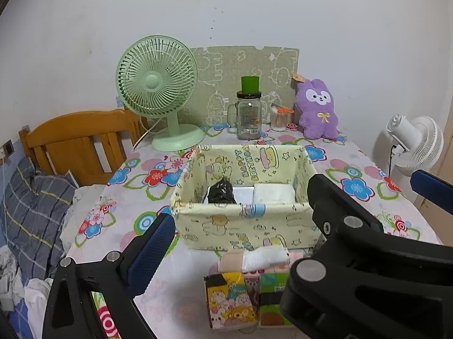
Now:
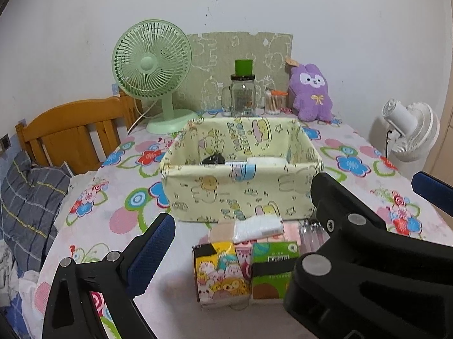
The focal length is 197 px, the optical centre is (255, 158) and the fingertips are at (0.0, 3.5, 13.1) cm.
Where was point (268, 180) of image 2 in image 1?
[276, 217]
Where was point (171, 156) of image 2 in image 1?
[181, 189]
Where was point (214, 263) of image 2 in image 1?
[225, 293]
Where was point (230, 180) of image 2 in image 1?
[240, 218]
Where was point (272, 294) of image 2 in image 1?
[278, 321]
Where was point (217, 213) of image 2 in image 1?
[226, 244]
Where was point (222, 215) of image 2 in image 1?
[231, 245]
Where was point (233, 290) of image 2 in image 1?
[243, 317]
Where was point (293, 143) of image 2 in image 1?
[299, 171]
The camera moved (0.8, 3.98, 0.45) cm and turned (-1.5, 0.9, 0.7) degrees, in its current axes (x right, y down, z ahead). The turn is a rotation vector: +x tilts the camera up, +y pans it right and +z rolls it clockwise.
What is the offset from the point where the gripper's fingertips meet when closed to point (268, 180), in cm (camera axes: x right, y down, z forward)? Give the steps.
Match in image 1: (276, 217)
Lens distortion: too large to triangulate
Depth by eye: about 22.6 cm
Right of the camera = (x - centre x) * depth / focal length = (268 - 255) * 22.6 / 197 = 1.5 cm
Down from the camera = (y - centre y) * depth / focal length = (180 - 158) * 22.6 / 197 = 2.5 cm
Offset = (right, down, depth) - fingertips = (1.5, 2.5, 22.6) - (0.0, 3.5, 13.1) = (1.5, -1.0, 9.5) cm
Would the fingertips close on that exact spot? no
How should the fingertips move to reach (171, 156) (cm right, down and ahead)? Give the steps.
Match in image 1: (181, 189)
Lens distortion: too large to triangulate
Depth by eye: about 24.3 cm
Right of the camera: about -11.0 cm
Down from the camera: about -0.4 cm
Offset = (right, down, depth) - fingertips = (-11.0, -0.4, 24.3) - (0.0, 3.5, 13.1) = (-11.0, -3.9, 11.2) cm
Would the fingertips close on that exact spot? no
